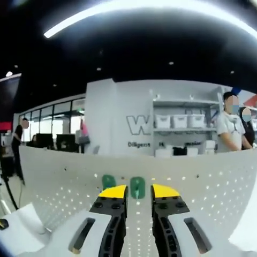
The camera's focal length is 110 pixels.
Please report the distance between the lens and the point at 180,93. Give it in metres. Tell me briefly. 2.51 m or so.
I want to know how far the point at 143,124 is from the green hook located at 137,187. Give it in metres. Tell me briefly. Somewhere around 2.51 m.
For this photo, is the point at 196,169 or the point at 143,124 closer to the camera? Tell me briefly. Looks like the point at 196,169.
